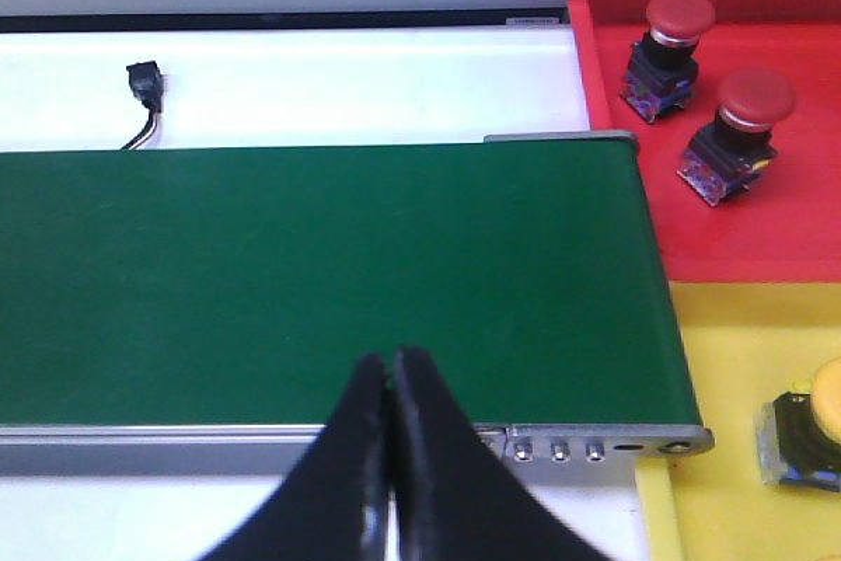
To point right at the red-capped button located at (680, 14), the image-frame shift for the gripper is up.
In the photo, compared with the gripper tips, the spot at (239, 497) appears lower.
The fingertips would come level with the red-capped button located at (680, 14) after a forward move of 0.317 m.
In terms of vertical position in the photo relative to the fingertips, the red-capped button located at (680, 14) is further up.
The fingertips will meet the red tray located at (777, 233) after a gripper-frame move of 0.217 m to the right, 0.077 m down and 0.271 m forward.
